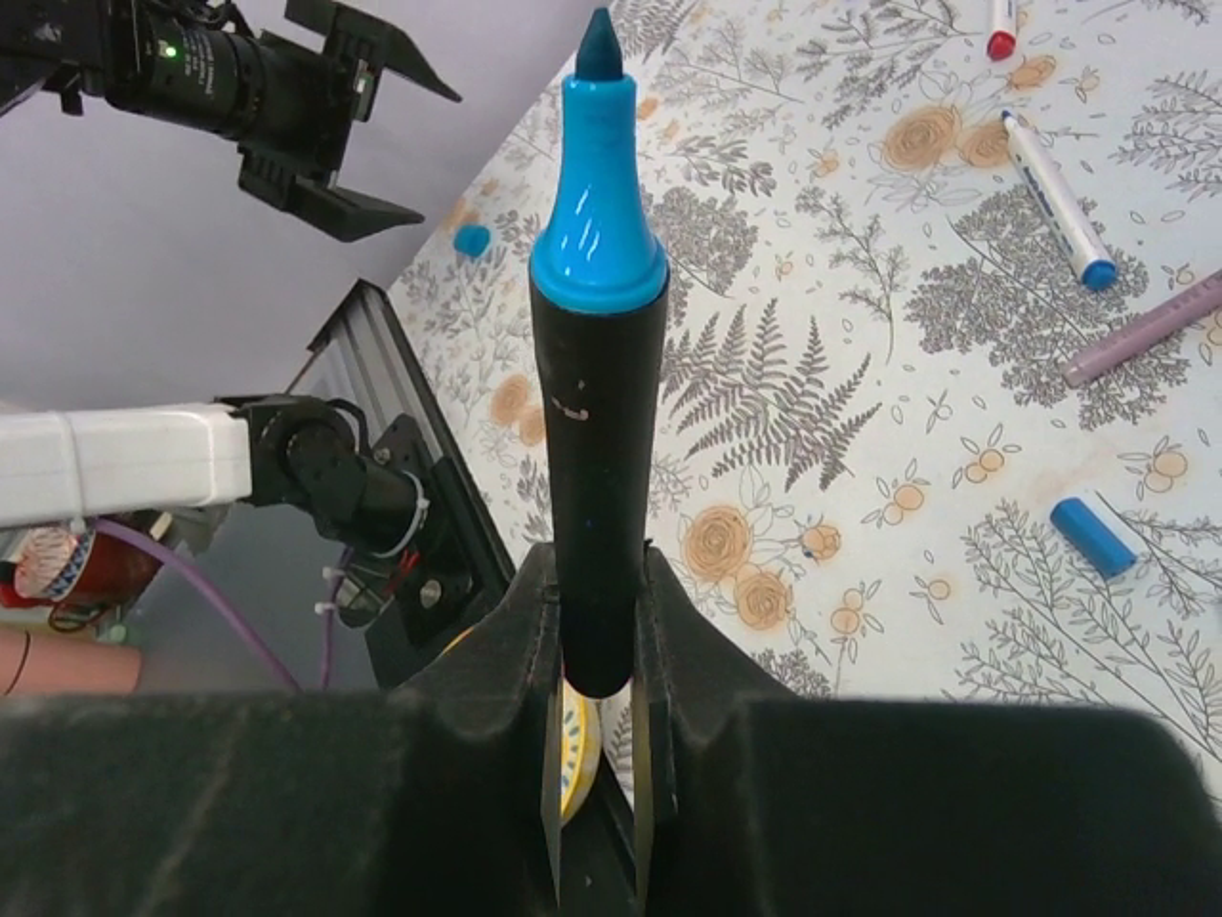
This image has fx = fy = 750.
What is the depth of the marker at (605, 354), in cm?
8.9
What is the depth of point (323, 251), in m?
0.714
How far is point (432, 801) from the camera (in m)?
0.047
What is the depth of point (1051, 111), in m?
0.349
